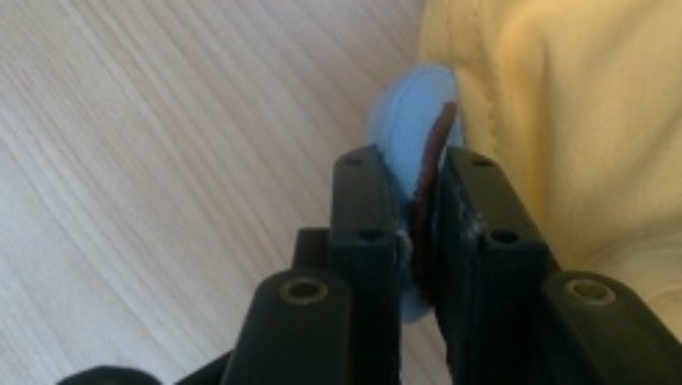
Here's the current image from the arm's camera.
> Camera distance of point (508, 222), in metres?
0.082 metres
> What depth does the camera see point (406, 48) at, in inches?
8.8 inches
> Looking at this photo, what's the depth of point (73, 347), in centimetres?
19.2 centimetres
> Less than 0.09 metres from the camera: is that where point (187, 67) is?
no
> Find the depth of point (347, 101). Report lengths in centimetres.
21.7 centimetres
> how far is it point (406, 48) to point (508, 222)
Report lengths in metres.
0.153 metres
